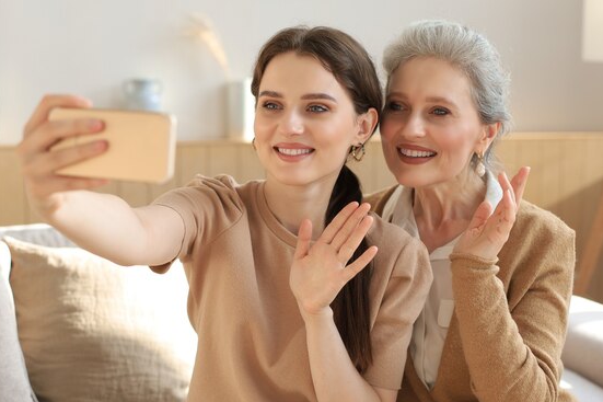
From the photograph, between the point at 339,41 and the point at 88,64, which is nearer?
the point at 339,41

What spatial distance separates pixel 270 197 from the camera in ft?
4.72

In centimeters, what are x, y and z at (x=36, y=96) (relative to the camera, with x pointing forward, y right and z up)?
(317, -93, 37)

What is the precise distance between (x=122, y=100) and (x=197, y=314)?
1.95m

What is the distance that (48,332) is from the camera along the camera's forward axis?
2.01 m

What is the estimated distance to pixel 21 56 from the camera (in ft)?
10.3

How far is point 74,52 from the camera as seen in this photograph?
3.19m

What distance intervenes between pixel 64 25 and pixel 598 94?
7.59ft

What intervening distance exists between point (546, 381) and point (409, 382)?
9.7 inches

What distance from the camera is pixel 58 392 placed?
1987 millimetres

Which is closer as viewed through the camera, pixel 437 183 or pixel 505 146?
pixel 437 183

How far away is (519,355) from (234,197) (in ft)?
1.72

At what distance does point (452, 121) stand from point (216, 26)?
1.97 m

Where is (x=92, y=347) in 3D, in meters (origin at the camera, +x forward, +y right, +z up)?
(2.00, -0.47, -0.33)

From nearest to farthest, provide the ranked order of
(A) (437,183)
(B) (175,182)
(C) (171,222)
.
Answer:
(C) (171,222), (A) (437,183), (B) (175,182)

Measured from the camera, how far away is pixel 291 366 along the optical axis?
4.48 ft

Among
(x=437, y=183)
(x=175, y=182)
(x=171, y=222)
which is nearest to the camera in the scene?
(x=171, y=222)

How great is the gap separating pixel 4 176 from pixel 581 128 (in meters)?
2.47

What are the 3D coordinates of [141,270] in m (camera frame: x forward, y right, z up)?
(2.16, -0.38, -0.17)

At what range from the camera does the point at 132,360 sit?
2.02 m

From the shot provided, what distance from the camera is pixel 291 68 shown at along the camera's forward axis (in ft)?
4.52

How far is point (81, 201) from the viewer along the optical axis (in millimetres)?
996

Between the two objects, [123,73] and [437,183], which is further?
[123,73]
